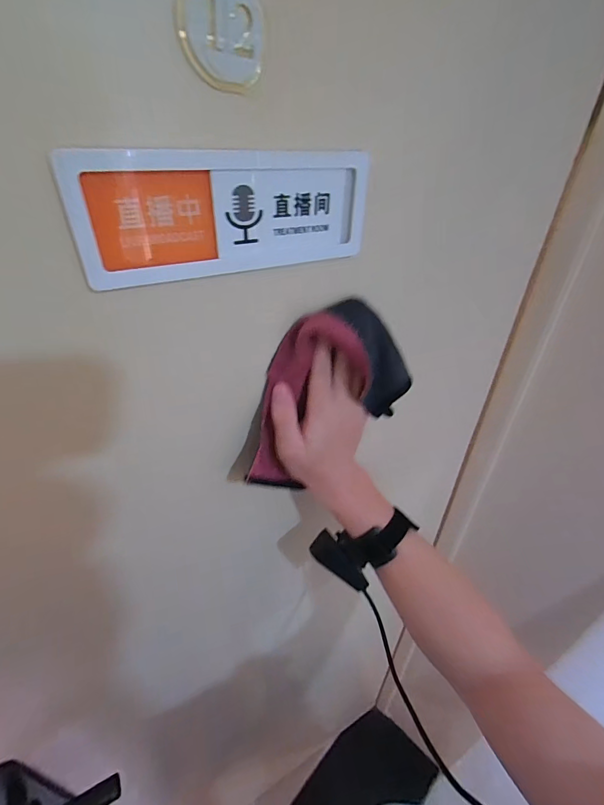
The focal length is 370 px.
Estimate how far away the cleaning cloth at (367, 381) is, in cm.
34.2
